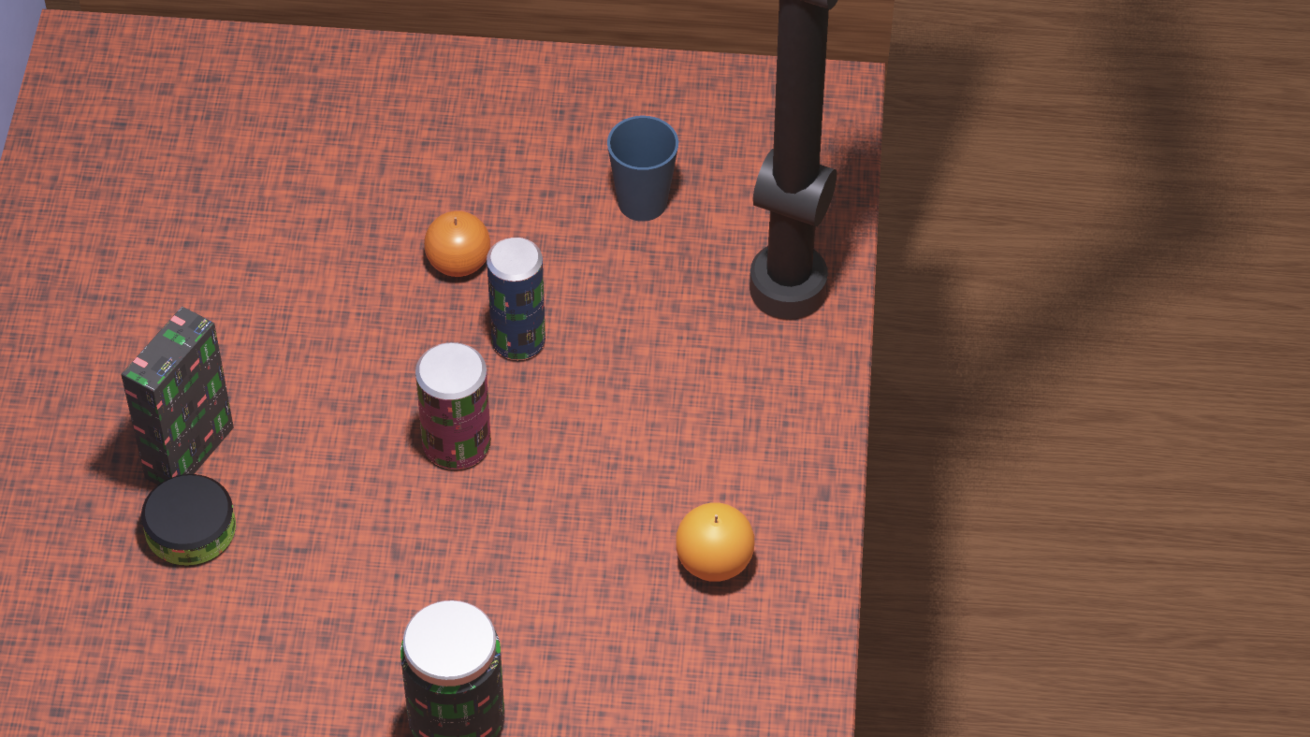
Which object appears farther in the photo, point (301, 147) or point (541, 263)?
point (301, 147)

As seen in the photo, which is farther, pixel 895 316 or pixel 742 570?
pixel 895 316

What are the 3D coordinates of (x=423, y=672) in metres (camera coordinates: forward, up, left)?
(2.549, -0.261, 0.198)

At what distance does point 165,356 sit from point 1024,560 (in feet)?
4.511

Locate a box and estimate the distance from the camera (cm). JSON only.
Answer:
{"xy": [178, 397], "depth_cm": 273.6}

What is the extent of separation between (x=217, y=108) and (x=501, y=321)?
453mm

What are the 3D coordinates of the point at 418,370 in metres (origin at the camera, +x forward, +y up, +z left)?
(2.761, -0.002, 0.219)

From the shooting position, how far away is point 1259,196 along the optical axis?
406.6 centimetres

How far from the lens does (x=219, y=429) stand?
2.842 metres

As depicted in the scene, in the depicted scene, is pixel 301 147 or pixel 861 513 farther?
pixel 301 147

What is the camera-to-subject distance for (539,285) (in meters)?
2.841

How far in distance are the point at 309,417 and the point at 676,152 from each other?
45.1cm

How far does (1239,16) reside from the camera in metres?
4.266

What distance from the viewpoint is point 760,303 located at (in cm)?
294.8

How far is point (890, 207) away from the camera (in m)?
4.051

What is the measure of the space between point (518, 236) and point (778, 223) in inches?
11.68

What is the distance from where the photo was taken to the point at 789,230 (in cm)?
286.3

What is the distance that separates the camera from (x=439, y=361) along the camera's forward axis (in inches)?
108.90
